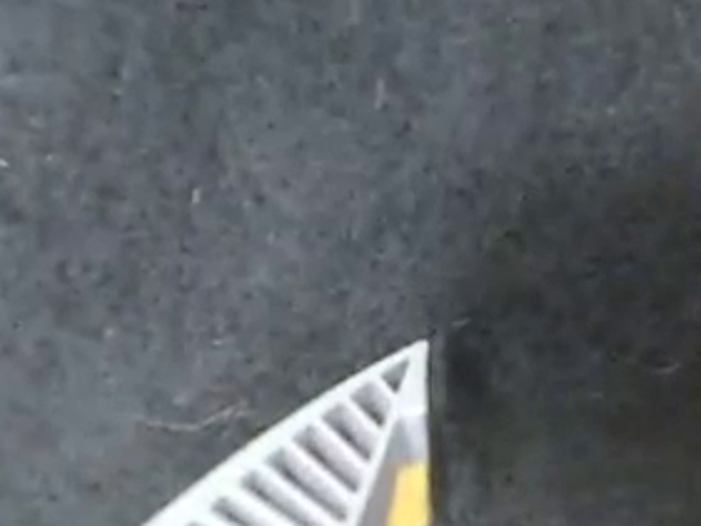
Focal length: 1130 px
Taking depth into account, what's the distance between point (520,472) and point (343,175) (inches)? around 1.6 inches
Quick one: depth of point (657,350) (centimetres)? around 12.2 centimetres
